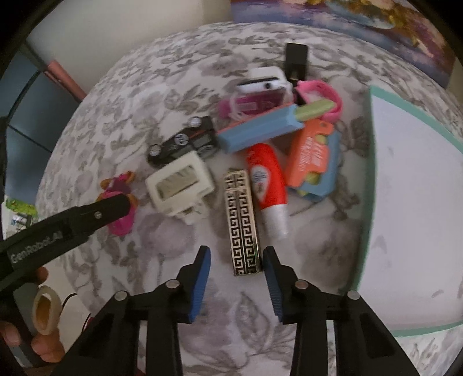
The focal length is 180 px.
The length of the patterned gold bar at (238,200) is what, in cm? About 7.9 centimeters
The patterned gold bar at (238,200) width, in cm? About 1.9 centimeters
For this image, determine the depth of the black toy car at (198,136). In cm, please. About 14.7 centimeters
